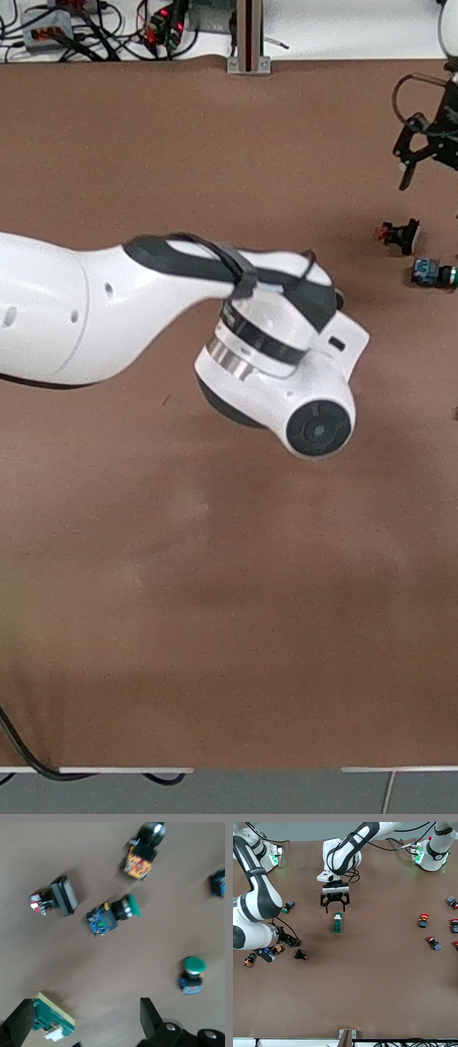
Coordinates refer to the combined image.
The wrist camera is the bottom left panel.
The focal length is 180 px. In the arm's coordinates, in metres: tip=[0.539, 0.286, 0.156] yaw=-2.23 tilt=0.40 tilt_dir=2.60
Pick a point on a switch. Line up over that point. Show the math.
Switch: at (52, 1023)
Where the gripper would land: (86, 924)
Error right in the picture ≈ -0.077 m
Error up in the picture ≈ -0.200 m
Picture right, in the arm's axes = (cos(yaw), sin(yaw)) = (cos(-2.23), sin(-2.23)) = (-0.612, -0.790)
Picture up, in the arm's axes = (-sin(yaw), cos(yaw)) = (0.790, -0.612)
Move = error right × picture right + error up × picture up = -0.077 × (-0.612, -0.790) + (-0.200) × (0.790, -0.612) = (-0.111, 0.183) m
Goal = tip + move = (0.539, 0.286) + (-0.111, 0.183) = (0.428, 0.469) m
Distance to move = √((-0.111)² + 0.183²) = 0.214 m
Lined up already (within 0.02 m)? 0.214 ≥ 0.02, so no
